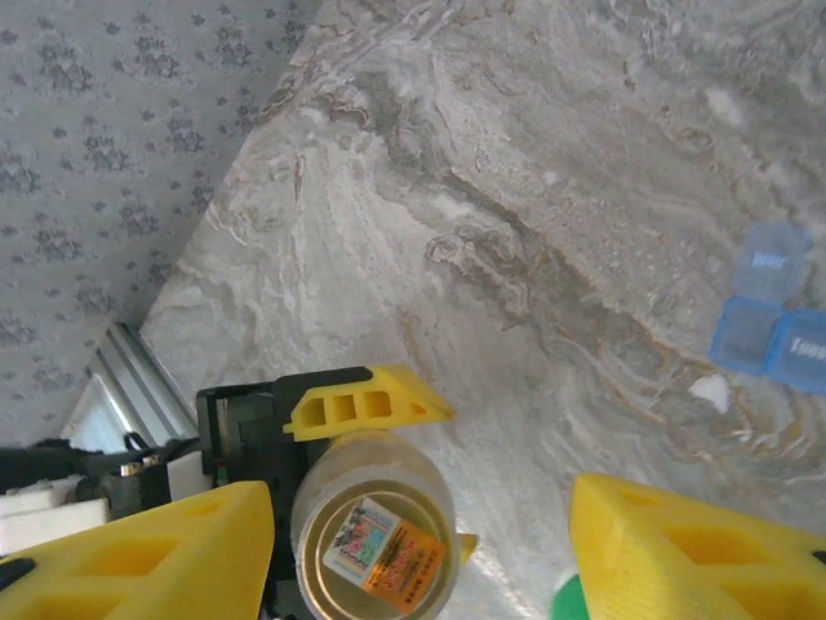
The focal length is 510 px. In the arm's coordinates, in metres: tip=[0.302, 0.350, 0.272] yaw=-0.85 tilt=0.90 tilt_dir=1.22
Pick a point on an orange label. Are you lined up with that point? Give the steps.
Orange label: pixel (400, 580)
Spot straight below the gripper: (637, 478)
Error right in the image: about -0.022 m
Error up in the image: about -0.019 m
Image right, in the arm's axes = (cos(yaw), sin(yaw)) = (cos(-0.85), sin(-0.85)) = (0.660, -0.751)
Image up, in the arm's axes = (-sin(yaw), cos(yaw)) = (0.751, 0.660)
Move = error right * image right + error up * image up = -0.022 * (0.660, -0.751) + (-0.019) * (0.751, 0.660) = (-0.029, 0.004) m
New position = tip + move = (0.302, 0.350) + (-0.029, 0.004) = (0.273, 0.354) m
Length of the move = sqrt((-0.029)^2 + 0.004^2) = 0.029 m
Lined up (within 0.02 m)? 0.029 >= 0.02, so no
